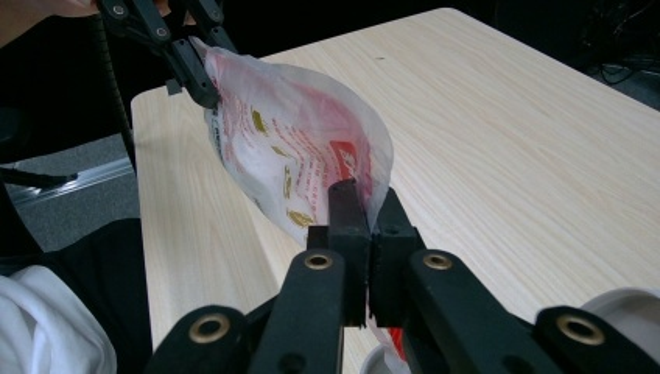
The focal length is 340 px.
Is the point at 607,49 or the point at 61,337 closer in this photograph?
the point at 61,337

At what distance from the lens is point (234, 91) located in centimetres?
18.4

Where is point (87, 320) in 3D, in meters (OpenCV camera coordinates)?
(-0.247, 0.136, 0.343)

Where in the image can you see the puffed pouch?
(296,147)

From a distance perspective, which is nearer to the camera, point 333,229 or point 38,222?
point 333,229

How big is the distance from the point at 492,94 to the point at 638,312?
40.1 cm

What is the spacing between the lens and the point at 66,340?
29.8 cm

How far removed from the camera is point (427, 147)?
394 mm

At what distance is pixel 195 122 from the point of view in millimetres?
460

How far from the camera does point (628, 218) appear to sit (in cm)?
31.1

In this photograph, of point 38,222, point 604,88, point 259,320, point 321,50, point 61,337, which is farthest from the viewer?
point 38,222

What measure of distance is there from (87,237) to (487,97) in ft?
1.864

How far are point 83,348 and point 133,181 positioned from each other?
3.634ft

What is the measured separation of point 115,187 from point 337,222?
1.414 m

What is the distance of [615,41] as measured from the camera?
4.753ft

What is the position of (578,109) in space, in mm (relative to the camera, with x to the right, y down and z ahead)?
(310, -96, 418)

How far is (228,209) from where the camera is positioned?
13.92 inches

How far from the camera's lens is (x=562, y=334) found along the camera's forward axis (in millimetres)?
54
